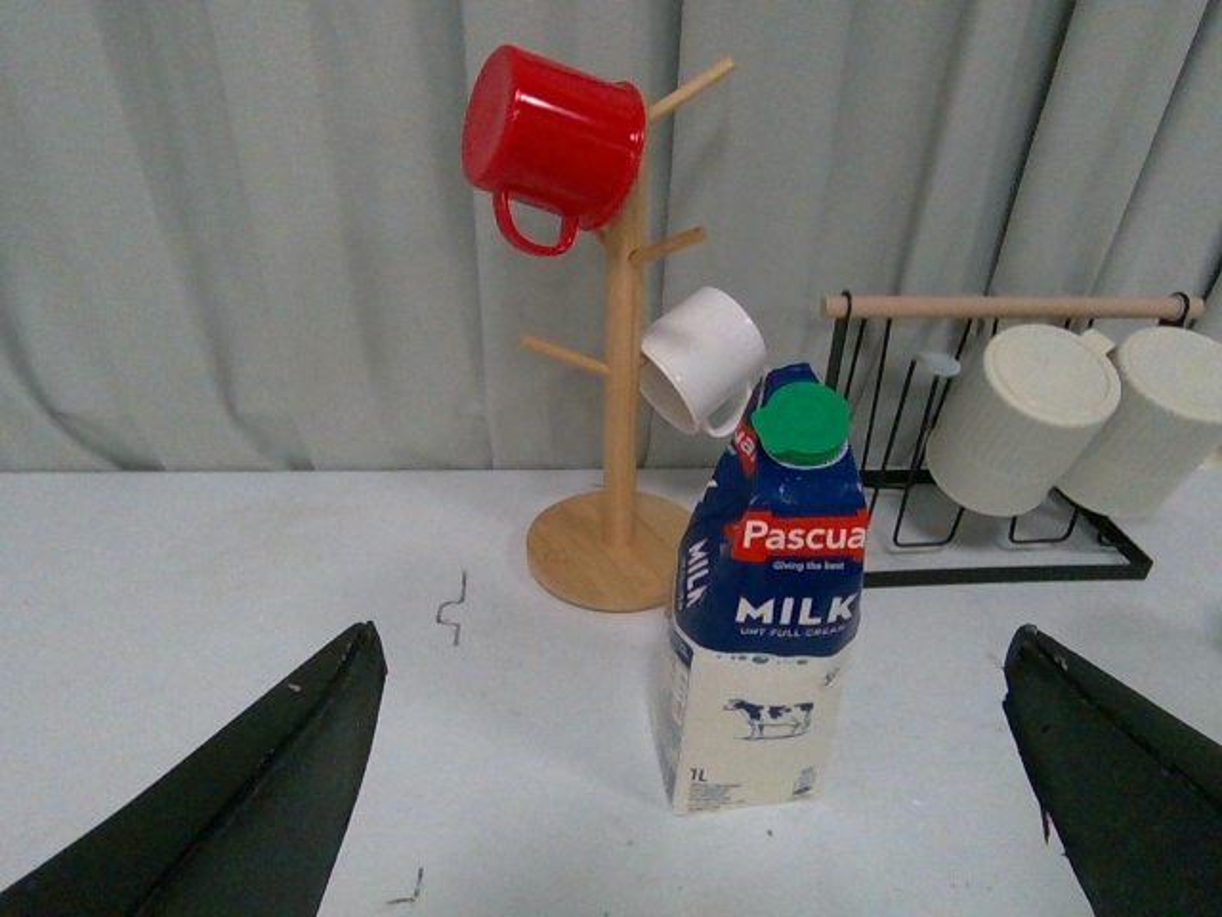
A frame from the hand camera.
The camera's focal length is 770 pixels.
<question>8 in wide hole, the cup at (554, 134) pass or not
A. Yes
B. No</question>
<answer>A. Yes</answer>
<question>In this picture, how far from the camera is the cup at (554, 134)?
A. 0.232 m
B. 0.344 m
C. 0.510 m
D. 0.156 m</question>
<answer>B. 0.344 m</answer>
